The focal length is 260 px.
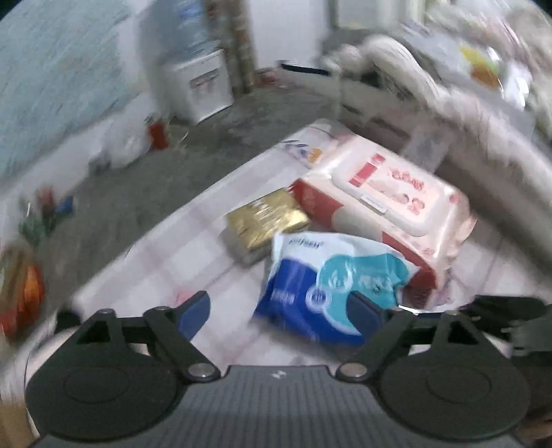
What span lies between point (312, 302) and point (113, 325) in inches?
5.68

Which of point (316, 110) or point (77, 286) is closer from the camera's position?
point (77, 286)

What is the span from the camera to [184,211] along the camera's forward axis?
0.969 feet

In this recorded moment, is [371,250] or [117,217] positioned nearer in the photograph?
[371,250]

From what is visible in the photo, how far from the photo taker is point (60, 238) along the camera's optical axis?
0.88 metres

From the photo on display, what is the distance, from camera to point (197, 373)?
5.9cm

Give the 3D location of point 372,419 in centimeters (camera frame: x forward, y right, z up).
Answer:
(4.2, 2.0, -3.9)

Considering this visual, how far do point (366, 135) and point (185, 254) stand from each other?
293mm

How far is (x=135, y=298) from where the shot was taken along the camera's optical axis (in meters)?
0.24

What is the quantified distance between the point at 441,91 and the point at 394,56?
0.07 meters

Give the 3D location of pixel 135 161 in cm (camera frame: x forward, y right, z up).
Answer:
(108.9, -69.3, 36.8)

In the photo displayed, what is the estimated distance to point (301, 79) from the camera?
0.38 m

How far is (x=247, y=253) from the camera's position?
240 mm

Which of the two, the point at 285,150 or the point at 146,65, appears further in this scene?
the point at 146,65

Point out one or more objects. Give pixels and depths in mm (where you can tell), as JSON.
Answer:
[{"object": "pale checked tabletop", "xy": [166, 262], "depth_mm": 261}, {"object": "blue-and-white soft pack", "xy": [311, 289], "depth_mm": 193}, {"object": "large pink wipes pack", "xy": [386, 203], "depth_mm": 218}, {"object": "water dispenser", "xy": [204, 86]}, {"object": "gold pack", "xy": [267, 221], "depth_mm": 248}]

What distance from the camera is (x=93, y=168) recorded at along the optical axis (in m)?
1.10

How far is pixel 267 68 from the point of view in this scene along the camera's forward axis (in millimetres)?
1386

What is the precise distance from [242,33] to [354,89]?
1.21m
